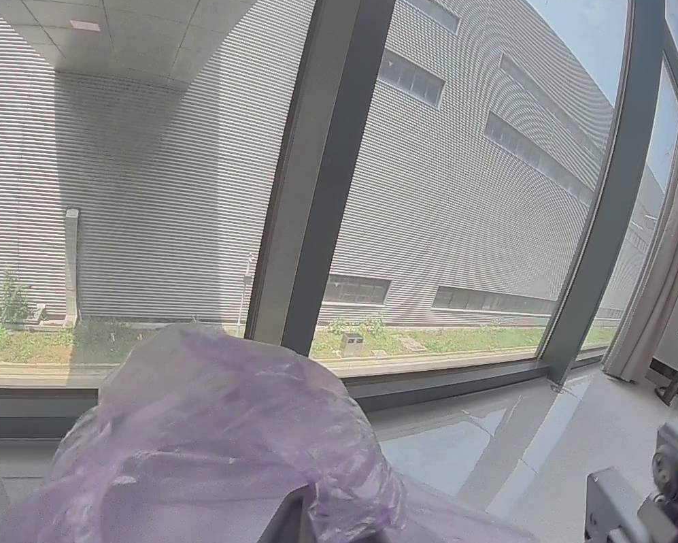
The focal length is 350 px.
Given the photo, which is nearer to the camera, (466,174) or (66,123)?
(66,123)

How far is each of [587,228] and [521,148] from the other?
28.05 inches

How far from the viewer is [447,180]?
0.901 metres

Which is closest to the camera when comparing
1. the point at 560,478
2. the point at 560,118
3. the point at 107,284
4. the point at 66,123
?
the point at 66,123

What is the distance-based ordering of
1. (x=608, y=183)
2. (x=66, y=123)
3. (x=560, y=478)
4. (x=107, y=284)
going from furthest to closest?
(x=608, y=183) → (x=560, y=478) → (x=107, y=284) → (x=66, y=123)

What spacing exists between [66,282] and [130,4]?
494 mm

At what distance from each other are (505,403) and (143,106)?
1380 mm

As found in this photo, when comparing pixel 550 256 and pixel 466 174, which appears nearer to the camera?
pixel 466 174

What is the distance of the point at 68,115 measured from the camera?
18.13 inches

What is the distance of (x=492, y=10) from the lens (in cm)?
79.8

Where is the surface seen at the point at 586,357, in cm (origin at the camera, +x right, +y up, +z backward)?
(151.5, -48.7, -185.7)

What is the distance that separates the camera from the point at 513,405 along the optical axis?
46.35 inches

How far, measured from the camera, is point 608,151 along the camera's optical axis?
1.334 m

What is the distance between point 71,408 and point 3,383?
167 mm

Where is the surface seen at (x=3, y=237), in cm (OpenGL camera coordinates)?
(-57.4, 7.4, -45.4)

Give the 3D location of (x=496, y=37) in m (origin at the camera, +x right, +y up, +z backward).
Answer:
(0.432, 0.642, -0.830)

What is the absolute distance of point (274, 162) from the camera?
670 millimetres

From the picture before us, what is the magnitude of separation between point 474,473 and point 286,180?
814 mm

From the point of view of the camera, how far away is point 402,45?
27.89 inches

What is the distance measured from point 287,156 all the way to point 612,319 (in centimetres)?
238.1

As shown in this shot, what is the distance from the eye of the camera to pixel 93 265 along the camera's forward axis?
554 mm

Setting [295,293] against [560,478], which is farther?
[560,478]

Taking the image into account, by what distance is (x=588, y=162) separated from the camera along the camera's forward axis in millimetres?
1264
